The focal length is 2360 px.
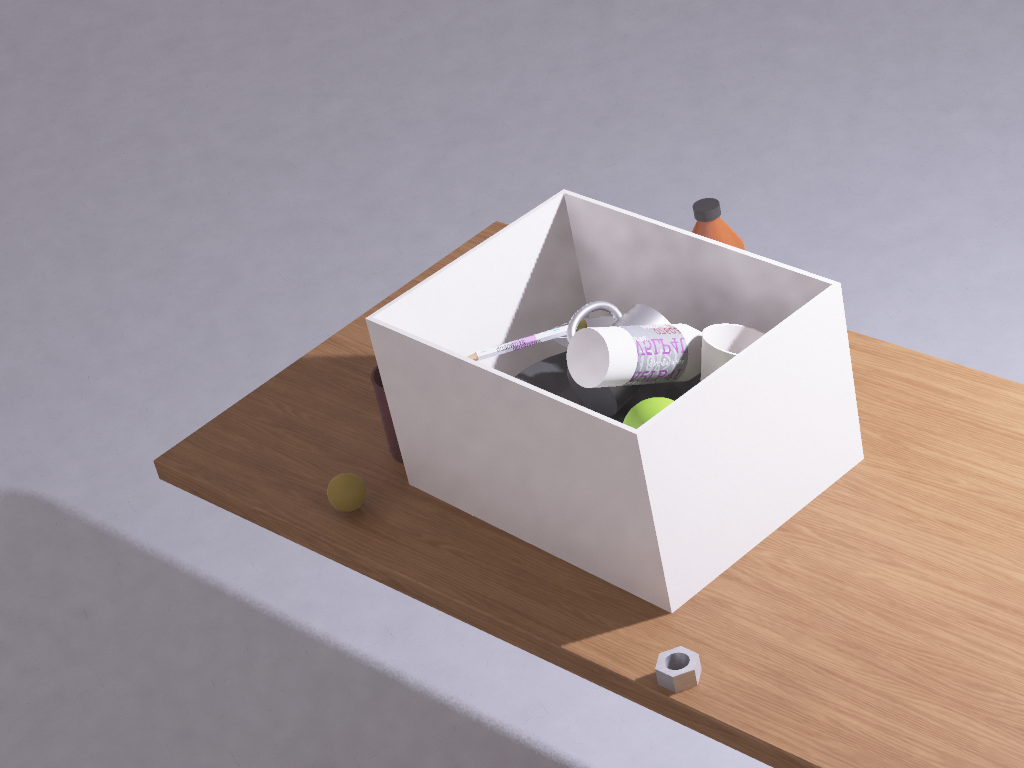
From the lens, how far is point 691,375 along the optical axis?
2421mm

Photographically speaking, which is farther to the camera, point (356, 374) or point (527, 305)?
point (356, 374)

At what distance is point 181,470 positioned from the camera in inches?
106.92

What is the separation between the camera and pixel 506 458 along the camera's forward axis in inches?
95.30

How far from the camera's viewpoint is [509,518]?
248.0cm

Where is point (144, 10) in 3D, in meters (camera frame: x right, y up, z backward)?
(-0.860, 0.874, -5.521)

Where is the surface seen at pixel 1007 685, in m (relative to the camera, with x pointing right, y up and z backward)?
(0.454, -0.276, -2.162)

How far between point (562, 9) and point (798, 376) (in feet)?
9.324

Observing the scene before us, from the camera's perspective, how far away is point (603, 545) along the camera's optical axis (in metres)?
2.367

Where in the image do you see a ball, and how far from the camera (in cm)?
(346, 492), 255.8 cm

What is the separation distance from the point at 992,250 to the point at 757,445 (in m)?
1.734

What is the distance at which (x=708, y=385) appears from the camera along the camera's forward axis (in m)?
2.271

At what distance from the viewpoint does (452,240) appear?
434.4 centimetres

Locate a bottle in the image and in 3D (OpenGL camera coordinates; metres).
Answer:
(634, 355), at (0.122, 0.028, -2.347)

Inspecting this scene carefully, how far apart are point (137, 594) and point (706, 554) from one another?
1494mm

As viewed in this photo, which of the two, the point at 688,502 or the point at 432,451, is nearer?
the point at 688,502

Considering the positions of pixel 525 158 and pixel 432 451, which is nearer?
pixel 432 451

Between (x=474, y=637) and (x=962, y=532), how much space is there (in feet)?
3.809

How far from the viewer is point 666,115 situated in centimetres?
459.2
